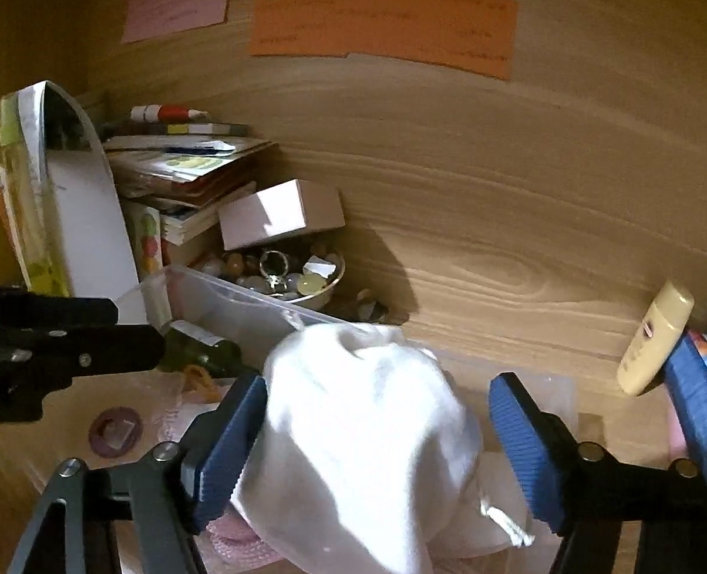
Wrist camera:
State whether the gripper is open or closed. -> The gripper is open, with its jaws spread wide apart.
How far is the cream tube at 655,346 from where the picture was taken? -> ~8.2 inches
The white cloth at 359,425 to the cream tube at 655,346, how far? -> ~10.2 inches
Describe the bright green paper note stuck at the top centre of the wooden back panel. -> The note at the top centre is orange, not bright green, and it has faint writing on it.
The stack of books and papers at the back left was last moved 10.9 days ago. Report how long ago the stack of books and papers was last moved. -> 10.9 days ago
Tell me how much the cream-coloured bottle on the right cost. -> I can't tell what the bottle cost from a photo.
